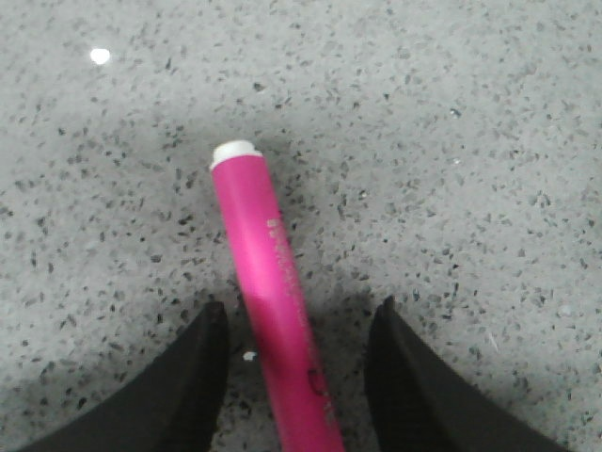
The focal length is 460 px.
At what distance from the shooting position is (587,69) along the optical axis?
15.6cm

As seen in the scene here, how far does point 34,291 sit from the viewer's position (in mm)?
123

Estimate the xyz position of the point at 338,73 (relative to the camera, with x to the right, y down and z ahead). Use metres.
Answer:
(0.011, -0.042, 0.146)

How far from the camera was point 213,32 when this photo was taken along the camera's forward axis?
145 millimetres

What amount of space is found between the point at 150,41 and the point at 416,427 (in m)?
0.126

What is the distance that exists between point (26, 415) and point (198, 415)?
0.063 m

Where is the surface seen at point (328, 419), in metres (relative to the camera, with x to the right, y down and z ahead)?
(0.006, 0.051, 0.112)

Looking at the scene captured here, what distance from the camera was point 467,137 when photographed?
0.480 feet

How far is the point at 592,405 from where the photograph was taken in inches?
5.22

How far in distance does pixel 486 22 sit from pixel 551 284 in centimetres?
8.7

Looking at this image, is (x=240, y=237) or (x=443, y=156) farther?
(x=443, y=156)

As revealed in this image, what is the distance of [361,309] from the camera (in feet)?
0.432

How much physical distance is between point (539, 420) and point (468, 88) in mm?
100

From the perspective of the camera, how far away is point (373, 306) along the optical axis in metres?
0.132

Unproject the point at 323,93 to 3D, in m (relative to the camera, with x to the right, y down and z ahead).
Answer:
(0.007, -0.035, 0.144)

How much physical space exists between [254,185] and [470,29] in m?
0.093

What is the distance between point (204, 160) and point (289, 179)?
2.5cm

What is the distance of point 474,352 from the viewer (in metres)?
0.132

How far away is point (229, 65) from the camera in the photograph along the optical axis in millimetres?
143

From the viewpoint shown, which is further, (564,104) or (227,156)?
(564,104)
